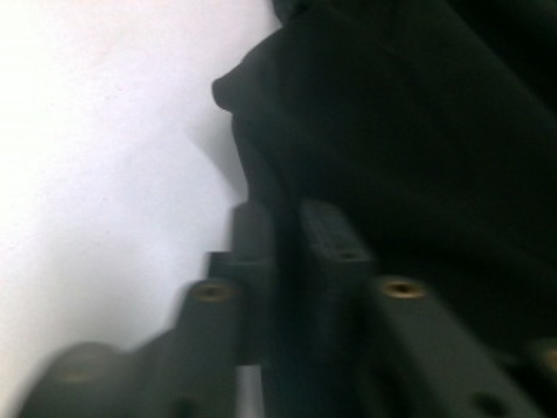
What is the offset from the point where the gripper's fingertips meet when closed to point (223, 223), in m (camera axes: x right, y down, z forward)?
(-0.017, -0.002, 0.005)

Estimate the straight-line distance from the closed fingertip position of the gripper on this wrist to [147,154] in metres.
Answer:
0.055

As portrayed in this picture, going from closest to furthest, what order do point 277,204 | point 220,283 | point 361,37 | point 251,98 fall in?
point 220,283 < point 277,204 < point 251,98 < point 361,37

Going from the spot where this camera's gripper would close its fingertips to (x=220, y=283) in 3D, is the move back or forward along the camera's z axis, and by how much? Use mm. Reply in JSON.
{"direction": "back", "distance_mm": 41}

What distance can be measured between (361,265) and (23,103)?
0.136 m

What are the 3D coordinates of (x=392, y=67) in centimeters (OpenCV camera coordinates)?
(4.9, -6.2, 16.8)

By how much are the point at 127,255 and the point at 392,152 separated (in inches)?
3.93

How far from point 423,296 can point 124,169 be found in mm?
101

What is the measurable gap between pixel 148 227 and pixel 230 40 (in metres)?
0.089

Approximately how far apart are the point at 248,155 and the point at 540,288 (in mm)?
90

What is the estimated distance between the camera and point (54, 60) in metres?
0.145

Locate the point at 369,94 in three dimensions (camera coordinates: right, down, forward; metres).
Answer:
(0.037, -0.047, 0.159)

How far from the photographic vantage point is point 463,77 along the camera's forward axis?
17.0 centimetres

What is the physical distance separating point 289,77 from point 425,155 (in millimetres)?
60

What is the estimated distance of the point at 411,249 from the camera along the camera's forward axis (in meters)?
0.116

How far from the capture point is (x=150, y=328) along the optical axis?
4.07 inches

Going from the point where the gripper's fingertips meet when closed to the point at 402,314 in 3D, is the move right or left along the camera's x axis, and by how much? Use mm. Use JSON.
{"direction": "right", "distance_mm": 21}

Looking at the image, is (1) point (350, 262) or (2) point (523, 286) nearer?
(1) point (350, 262)

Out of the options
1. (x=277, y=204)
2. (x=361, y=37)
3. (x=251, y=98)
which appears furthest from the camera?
(x=361, y=37)

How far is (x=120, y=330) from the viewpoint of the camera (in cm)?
10.2

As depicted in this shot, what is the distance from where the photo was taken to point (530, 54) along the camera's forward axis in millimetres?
183

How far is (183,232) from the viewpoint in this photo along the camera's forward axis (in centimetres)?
11.7

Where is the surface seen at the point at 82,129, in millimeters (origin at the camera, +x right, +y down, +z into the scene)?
(-71, -29, 131)

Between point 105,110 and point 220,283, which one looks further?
point 105,110

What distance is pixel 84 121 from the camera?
13.3 centimetres

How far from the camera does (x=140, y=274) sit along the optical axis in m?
0.110

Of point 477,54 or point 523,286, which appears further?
point 477,54
